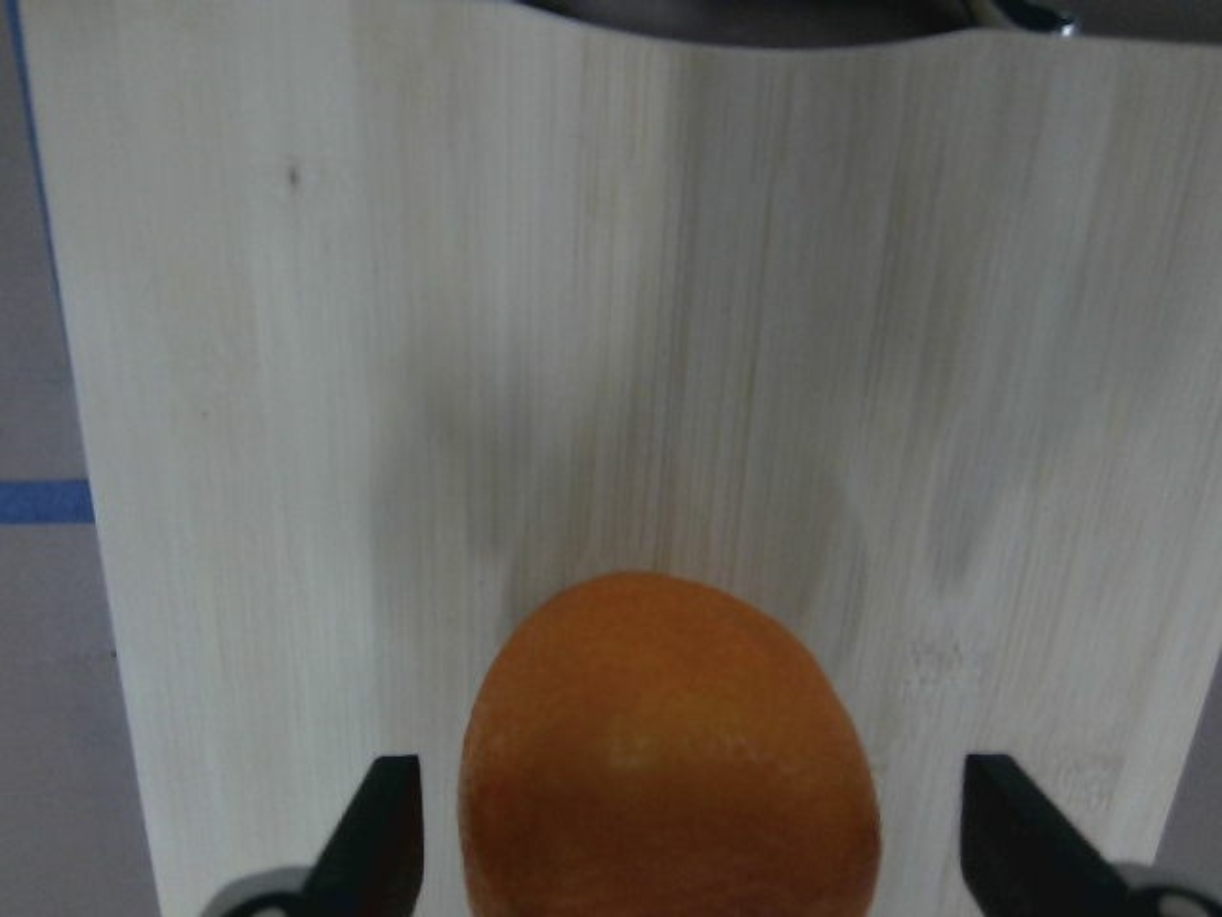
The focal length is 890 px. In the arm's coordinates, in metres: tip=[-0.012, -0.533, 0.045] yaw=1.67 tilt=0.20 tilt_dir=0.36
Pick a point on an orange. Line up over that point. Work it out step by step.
Orange: pixel (663, 763)
Where the gripper would land: (665, 679)
Gap right in the picture ≈ -0.007 m
Gap up in the picture ≈ 0.024 m (measured in the arm's xy plane; from this camera angle, the point appears below the landing spot)
Picture right, in the arm's axes = (cos(yaw), sin(yaw)) = (cos(1.67), sin(1.67)) = (-0.099, 0.995)
Picture up, in the arm's axes = (-sin(yaw), cos(yaw)) = (-0.995, -0.099)
Move = gap right × picture right + gap up × picture up = -0.007 × (-0.099, 0.995) + 0.024 × (-0.995, -0.099) = (-0.023, -0.009) m
New position = tip + move = (-0.012, -0.533) + (-0.023, -0.009) = (-0.035, -0.542) m
Distance to move = √((-0.023)² + (-0.009)²) = 0.025 m
Lined up before moving (within 0.02 m)? 0.025 ≥ 0.02, so no
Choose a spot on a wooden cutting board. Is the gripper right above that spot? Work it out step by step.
Wooden cutting board: pixel (472, 306)
Where the gripper would land: (665, 679)
Gap right in the picture ≈ -0.036 m
Gap up in the picture ≈ 0.082 m
Picture right, in the arm's axes = (cos(yaw), sin(yaw)) = (cos(1.67), sin(1.67)) = (-0.099, 0.995)
Picture up, in the arm's axes = (-sin(yaw), cos(yaw)) = (-0.995, -0.099)
Move = gap right × picture right + gap up × picture up = -0.036 × (-0.099, 0.995) + 0.082 × (-0.995, -0.099) = (-0.078, -0.044) m
New position = tip + move = (-0.012, -0.533) + (-0.078, -0.044) = (-0.090, -0.577) m
Distance to move = √((-0.078)² + (-0.044)²) = 0.090 m
Lined up (within 0.02 m)? 0.090 ≥ 0.02, so no
